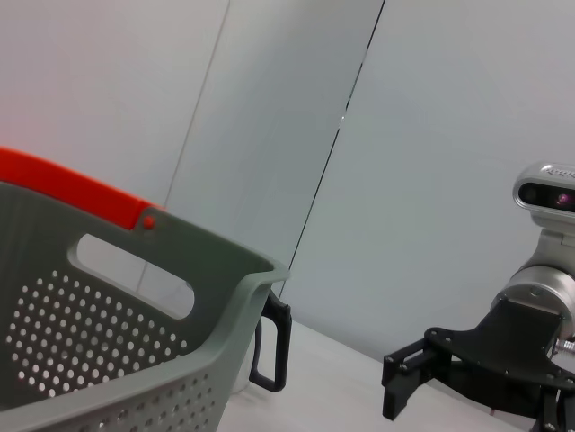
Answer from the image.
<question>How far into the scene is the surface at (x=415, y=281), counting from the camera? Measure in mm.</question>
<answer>881 millimeters</answer>
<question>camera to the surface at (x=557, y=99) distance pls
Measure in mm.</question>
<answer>814 millimeters</answer>
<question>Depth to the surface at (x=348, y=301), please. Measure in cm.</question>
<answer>92 centimeters</answer>
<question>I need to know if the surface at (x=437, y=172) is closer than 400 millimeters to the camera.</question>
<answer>no</answer>
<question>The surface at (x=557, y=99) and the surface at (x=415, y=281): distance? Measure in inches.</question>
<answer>13 inches</answer>
